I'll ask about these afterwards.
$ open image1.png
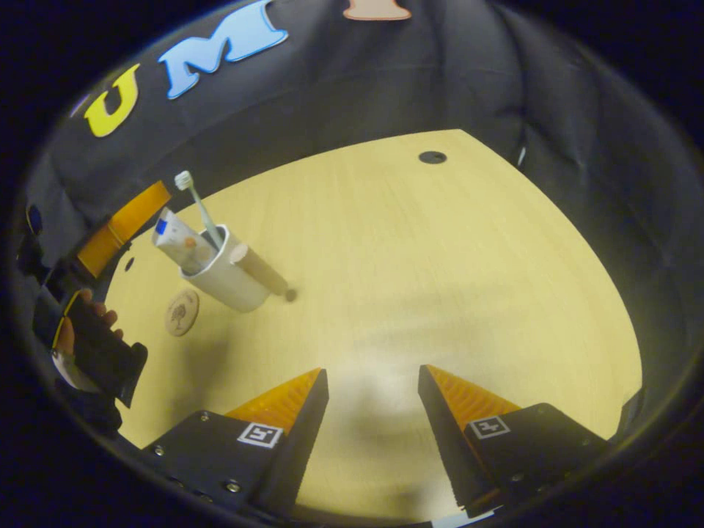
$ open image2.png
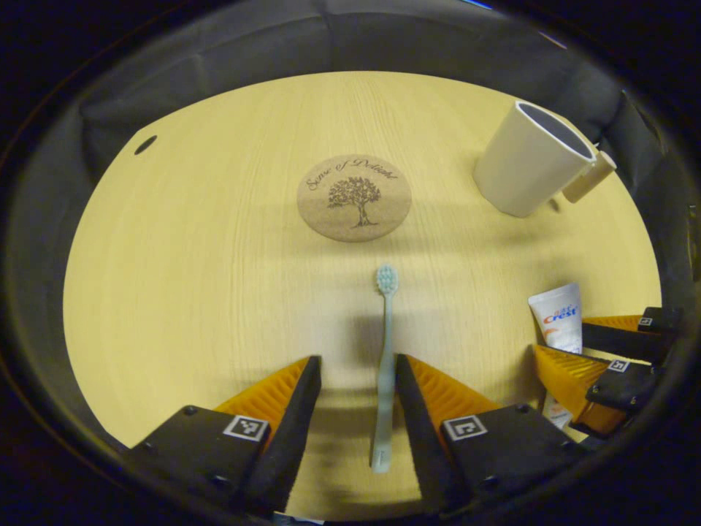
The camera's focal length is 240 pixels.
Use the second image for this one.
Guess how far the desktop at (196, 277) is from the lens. Around 16.4 cm
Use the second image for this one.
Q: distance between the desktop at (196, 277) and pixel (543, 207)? Around 34.2 cm
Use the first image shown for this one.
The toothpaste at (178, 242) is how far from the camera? Around 17.4 cm
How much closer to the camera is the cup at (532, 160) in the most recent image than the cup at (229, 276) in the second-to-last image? 11.4 cm
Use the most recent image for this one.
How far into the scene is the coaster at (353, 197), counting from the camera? Around 17.8 cm
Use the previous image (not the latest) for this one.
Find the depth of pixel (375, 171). Around 39.7 cm
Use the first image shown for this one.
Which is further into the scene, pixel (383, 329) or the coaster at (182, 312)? The coaster at (182, 312)
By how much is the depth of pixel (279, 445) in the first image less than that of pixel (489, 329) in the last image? 8.5 cm
